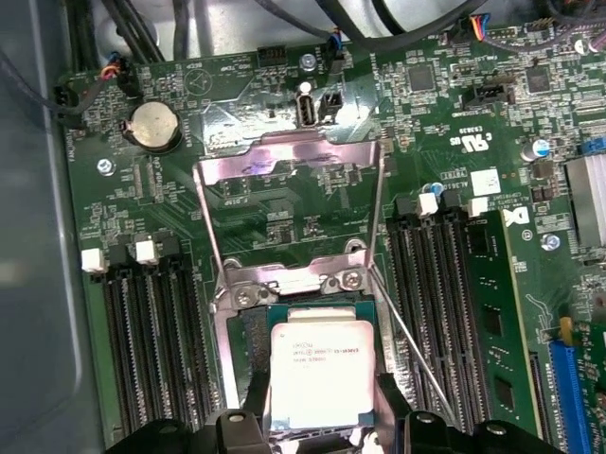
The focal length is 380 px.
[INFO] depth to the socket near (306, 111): 15.9 cm
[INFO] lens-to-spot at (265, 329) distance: 16.1 cm
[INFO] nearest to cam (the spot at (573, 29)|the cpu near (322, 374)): the cpu near (322, 374)
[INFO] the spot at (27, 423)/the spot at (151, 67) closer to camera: the spot at (27, 423)
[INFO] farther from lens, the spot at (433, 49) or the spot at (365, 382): the spot at (433, 49)
